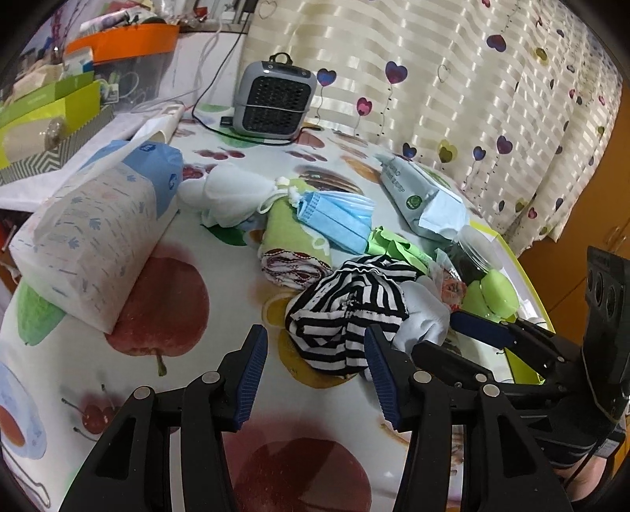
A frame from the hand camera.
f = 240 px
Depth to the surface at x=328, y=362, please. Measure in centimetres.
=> It's 14.5 cm away.
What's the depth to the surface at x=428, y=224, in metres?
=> 0.270 m from the camera.
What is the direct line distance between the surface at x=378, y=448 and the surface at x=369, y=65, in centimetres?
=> Roughly 67.9 cm in a straight line.
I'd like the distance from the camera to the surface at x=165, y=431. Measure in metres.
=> Roughly 0.058 m from the viewpoint.
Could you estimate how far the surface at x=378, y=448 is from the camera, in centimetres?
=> Close to 12.1 cm.
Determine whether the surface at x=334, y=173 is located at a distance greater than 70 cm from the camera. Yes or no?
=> No.
